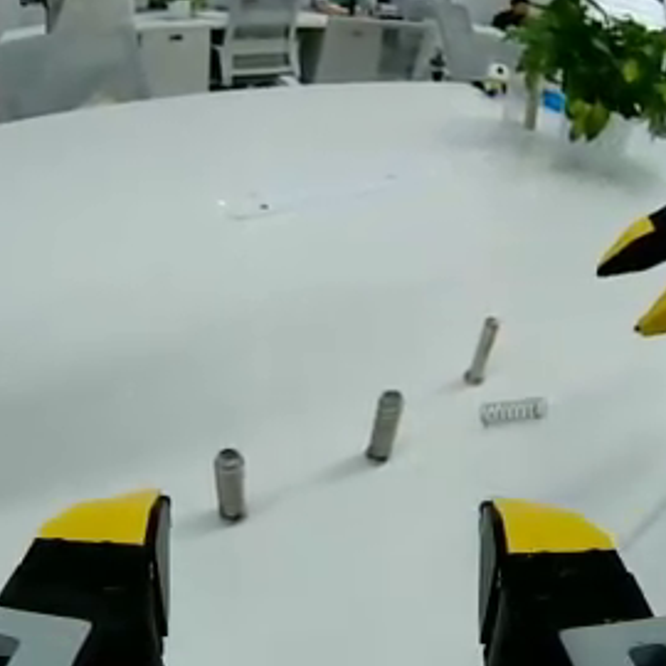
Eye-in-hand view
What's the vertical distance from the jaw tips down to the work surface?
6.5 in
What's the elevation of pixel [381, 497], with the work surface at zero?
0.0 in
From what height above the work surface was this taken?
10.8 in
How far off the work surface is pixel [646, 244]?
6.1 in
